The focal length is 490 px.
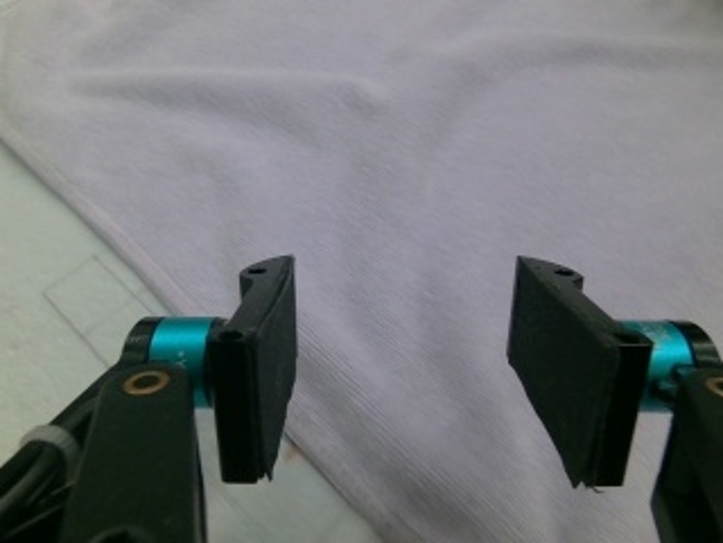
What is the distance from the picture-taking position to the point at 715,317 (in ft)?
0.54

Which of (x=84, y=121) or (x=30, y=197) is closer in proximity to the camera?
(x=30, y=197)

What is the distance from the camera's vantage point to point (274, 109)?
216 mm

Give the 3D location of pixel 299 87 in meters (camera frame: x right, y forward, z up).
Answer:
(-0.029, 0.225, 0.085)

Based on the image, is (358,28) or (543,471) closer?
(543,471)

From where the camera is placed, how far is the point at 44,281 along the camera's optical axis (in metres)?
0.16

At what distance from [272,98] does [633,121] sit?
0.16 meters

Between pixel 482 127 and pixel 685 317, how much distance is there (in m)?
0.11

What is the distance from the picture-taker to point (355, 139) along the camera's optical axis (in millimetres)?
207

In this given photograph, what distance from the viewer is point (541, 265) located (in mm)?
103

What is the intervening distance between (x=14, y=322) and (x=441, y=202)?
0.15 metres

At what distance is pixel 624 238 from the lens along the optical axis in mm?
182

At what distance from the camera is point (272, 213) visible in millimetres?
182

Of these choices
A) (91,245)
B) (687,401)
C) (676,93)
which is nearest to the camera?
(687,401)

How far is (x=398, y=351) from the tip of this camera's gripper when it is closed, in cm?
4.3

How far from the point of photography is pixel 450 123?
0.705ft

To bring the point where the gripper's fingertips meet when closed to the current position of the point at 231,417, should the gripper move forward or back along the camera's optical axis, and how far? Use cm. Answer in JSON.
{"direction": "back", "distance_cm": 4.0}

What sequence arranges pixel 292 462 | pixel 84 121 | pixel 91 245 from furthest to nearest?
pixel 84 121, pixel 91 245, pixel 292 462

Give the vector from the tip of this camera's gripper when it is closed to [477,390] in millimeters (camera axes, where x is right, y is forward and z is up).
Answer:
(26, 33, -28)

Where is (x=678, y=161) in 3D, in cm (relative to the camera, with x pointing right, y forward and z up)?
(13.4, 20.7, 4.6)

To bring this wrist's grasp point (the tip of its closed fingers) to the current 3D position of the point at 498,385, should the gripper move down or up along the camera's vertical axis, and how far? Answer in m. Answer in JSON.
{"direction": "down", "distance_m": 0.027}

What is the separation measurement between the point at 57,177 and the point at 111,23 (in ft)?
0.36

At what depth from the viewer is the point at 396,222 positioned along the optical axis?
182mm

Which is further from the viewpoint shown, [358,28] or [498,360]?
[358,28]

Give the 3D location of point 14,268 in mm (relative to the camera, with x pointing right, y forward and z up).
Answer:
(-118, 165, 1)

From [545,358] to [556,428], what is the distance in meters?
0.01

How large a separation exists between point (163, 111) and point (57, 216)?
65 mm
